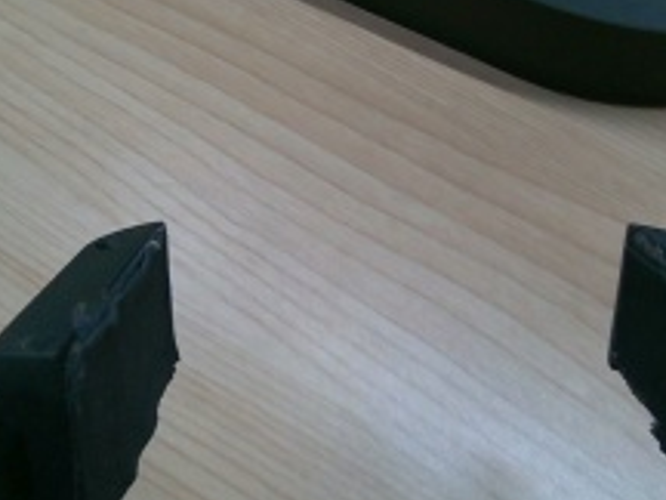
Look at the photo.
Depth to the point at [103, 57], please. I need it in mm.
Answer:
225 millimetres
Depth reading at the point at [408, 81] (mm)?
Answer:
211 millimetres
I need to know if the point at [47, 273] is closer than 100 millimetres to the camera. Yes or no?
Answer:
no
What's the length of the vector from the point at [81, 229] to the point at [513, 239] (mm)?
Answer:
121 millimetres
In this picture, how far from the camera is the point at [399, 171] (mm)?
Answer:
194 millimetres
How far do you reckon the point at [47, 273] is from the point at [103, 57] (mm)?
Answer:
82 millimetres
